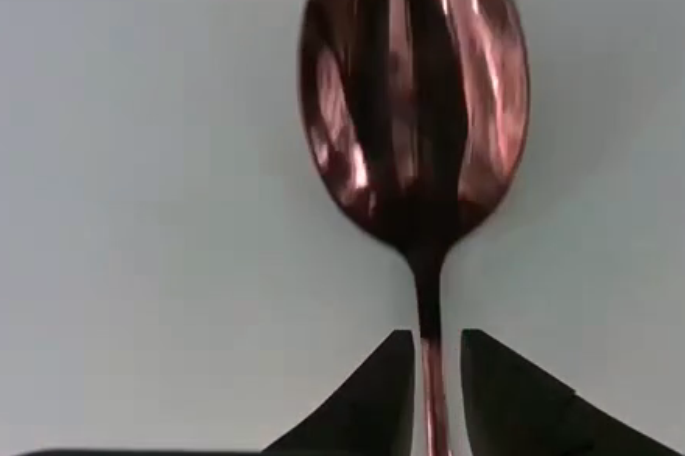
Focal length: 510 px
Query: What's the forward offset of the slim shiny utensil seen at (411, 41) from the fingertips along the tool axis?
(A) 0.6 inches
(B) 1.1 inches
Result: (A)
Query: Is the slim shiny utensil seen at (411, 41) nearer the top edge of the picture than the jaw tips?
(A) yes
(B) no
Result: (A)
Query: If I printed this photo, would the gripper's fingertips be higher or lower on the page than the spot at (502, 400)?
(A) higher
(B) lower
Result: (A)
